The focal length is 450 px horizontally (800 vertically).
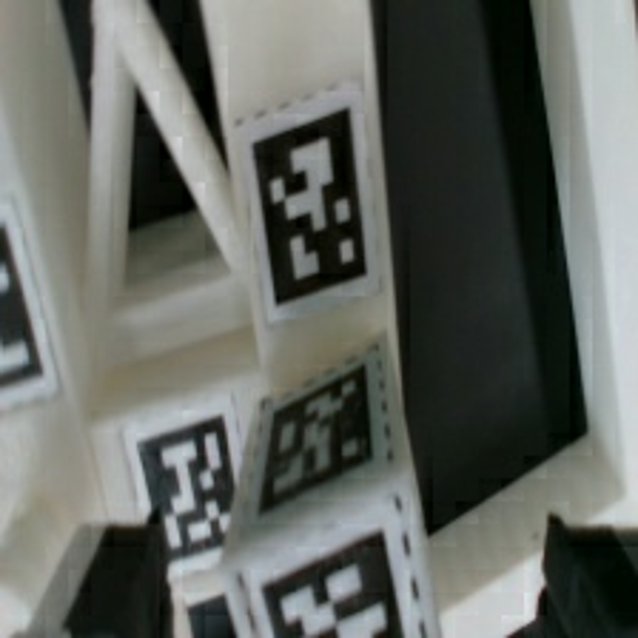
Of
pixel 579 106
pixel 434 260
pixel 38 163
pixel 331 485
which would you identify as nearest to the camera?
pixel 331 485

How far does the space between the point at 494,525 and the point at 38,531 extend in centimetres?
18.6

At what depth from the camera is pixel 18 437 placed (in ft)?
0.334

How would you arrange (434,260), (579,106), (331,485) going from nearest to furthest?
1. (331,485)
2. (579,106)
3. (434,260)

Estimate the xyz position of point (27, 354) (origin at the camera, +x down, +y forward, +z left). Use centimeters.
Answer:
(0.5, 9.8, 6.5)

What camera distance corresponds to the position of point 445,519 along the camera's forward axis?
22.5cm

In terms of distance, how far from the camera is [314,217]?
9.6 centimetres

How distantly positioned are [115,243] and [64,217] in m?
0.011

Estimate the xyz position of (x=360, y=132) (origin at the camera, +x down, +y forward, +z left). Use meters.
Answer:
(-0.021, 0.092, -0.008)

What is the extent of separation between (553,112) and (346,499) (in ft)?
0.498

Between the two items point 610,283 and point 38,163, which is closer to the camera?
point 38,163

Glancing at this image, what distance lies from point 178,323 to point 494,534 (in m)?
0.165

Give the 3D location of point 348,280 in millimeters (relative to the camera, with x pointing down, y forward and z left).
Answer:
(-4, 98, -6)

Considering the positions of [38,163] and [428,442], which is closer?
[38,163]

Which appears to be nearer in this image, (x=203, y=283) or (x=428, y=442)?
(x=203, y=283)

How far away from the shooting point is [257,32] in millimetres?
88

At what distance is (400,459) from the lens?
72 millimetres

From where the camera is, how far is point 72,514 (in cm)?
10.7

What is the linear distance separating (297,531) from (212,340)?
0.148 ft

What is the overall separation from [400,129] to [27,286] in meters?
0.136

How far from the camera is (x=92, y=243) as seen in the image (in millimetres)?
103

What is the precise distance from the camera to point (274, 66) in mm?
89

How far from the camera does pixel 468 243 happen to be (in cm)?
19.6
